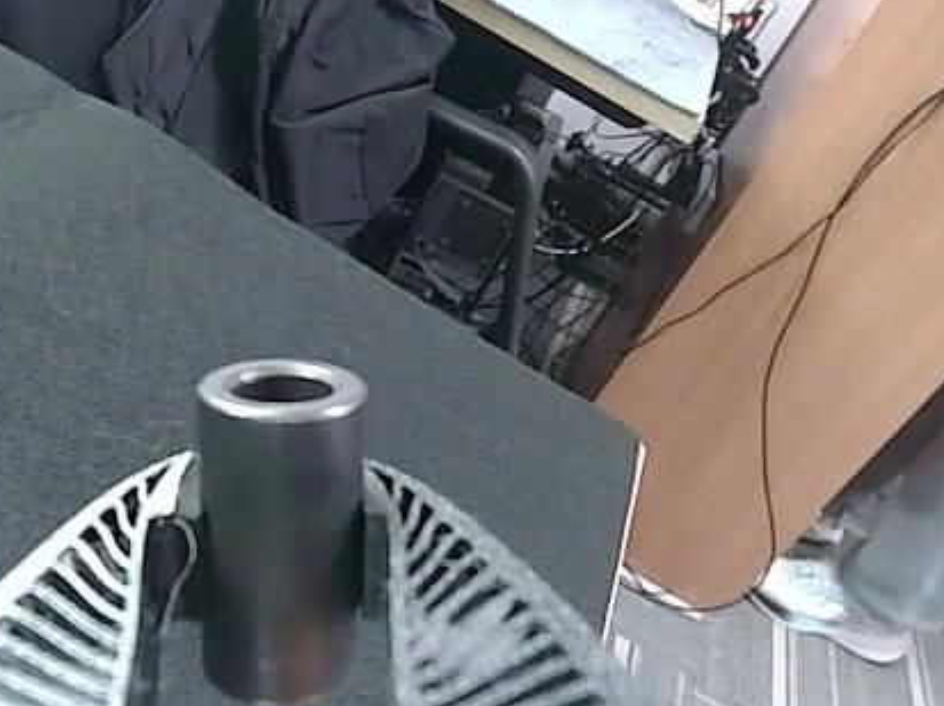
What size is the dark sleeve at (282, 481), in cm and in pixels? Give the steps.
Physical size ≈ 4.1 cm
Edge pixels: (282, 359), (282, 702)
Size in the image = 702 − 359 = 343 px
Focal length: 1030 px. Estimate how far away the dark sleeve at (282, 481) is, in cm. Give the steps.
Depth = focal length × physical size / size in the image = 1030 × 4.1 / 343 = 12.3 cm
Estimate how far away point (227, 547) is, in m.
0.12
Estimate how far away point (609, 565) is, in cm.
37.8
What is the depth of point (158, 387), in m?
0.35
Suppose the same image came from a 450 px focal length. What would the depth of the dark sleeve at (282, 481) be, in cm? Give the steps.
Depth = focal length × physical size / size in the image = 450 × 4.1 / 343 = 5.4 cm
